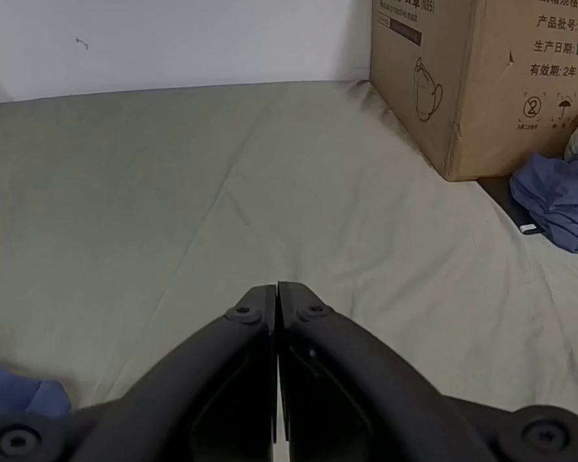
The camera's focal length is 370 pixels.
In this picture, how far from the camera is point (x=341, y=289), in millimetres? 453 millimetres from the camera.
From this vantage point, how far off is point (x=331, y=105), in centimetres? Depth: 90.6 centimetres.
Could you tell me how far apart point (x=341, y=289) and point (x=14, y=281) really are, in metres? 0.440 metres or so.
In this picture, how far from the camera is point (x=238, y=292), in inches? 17.8 inches.
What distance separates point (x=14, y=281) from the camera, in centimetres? 43.8 centimetres from the camera.
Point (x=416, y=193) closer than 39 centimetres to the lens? No
